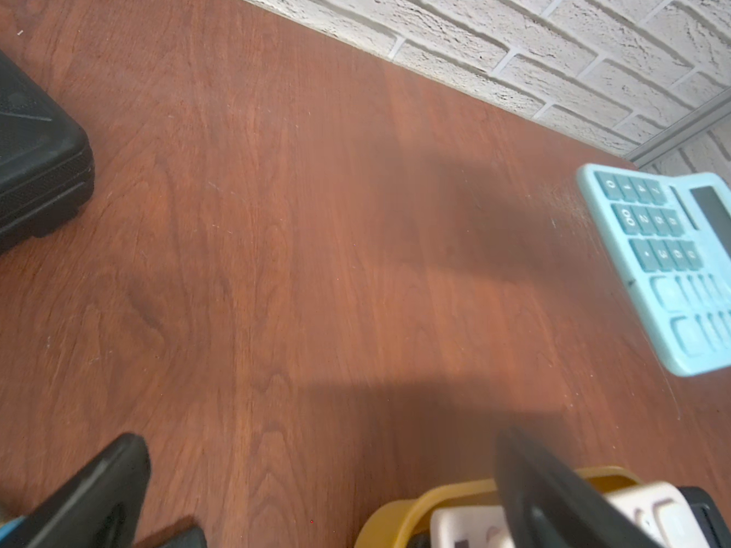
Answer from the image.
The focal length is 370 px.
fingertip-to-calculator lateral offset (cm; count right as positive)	21
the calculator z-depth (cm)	22
